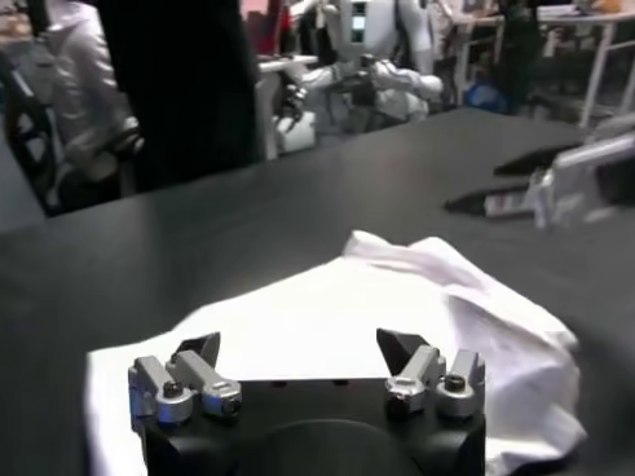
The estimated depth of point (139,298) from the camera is 0.38 m.
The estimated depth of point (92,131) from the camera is 1.43 m.
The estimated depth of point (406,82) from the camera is 1.70 m.
